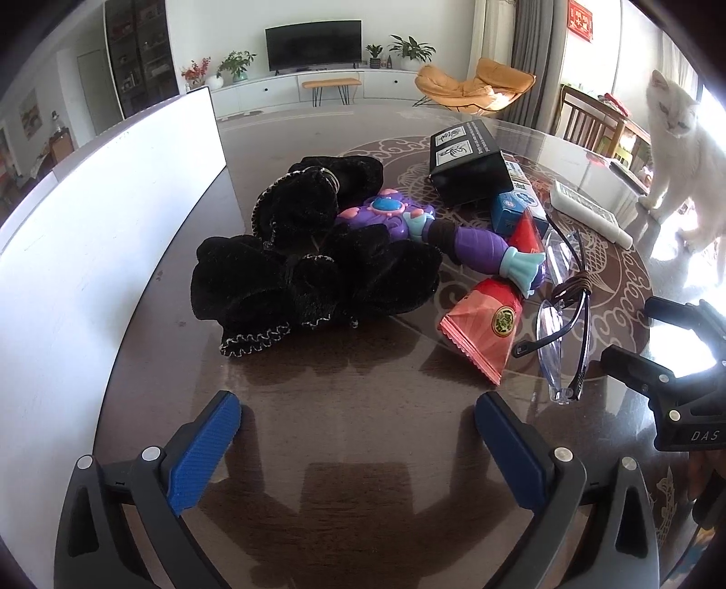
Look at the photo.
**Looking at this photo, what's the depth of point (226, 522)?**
8.3 cm.

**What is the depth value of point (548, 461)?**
5.8 cm.

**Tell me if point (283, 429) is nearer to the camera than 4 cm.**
No.

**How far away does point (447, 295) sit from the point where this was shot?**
14.9 cm.

